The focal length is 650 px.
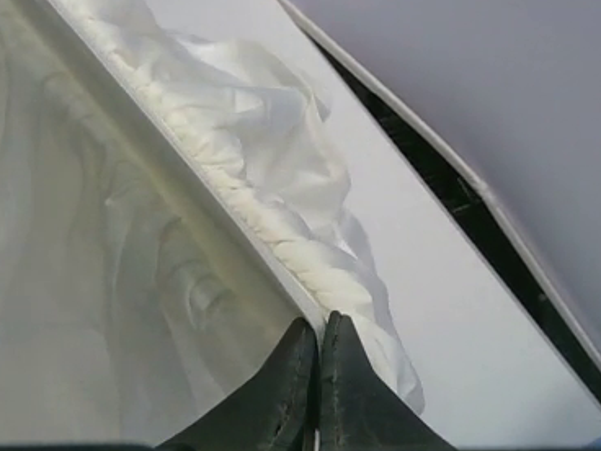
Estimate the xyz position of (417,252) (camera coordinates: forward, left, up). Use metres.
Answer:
(0.681, -0.125, -0.029)

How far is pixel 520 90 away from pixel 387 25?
0.179m

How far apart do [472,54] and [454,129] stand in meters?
0.097

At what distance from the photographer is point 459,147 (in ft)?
2.449

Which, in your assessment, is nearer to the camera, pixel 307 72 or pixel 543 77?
pixel 543 77

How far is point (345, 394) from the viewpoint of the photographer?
0.310 ft

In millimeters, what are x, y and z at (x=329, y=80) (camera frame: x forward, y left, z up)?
(764, -35, 169)

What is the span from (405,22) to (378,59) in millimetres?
70

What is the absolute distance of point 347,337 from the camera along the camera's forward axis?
0.126 m

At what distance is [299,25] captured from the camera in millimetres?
816

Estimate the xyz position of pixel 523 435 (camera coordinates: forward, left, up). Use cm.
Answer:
(61.7, -22.1, -20.8)

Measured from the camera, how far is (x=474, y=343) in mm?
649

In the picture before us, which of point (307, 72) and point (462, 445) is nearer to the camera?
point (462, 445)

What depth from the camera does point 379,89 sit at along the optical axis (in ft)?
2.571

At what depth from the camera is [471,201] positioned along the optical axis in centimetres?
77.2

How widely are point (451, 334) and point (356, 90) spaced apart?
325mm

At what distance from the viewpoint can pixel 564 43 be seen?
58.3 centimetres

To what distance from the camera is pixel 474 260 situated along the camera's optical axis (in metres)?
0.702

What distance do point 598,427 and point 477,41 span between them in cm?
42.3

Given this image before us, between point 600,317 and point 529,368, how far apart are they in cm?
11.1
